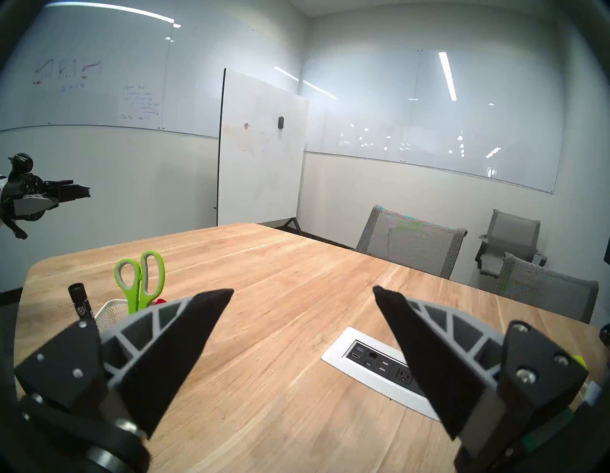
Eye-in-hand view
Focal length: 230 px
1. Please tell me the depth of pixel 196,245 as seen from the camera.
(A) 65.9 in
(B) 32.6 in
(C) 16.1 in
(B)
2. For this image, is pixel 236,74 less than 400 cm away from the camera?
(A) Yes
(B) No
(A)
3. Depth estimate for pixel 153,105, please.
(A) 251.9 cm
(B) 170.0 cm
(B)
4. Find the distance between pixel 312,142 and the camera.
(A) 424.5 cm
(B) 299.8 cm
(B)
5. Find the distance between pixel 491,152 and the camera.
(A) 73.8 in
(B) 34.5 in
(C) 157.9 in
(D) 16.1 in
(A)
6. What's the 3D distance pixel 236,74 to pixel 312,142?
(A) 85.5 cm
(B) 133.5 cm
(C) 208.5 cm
(B)
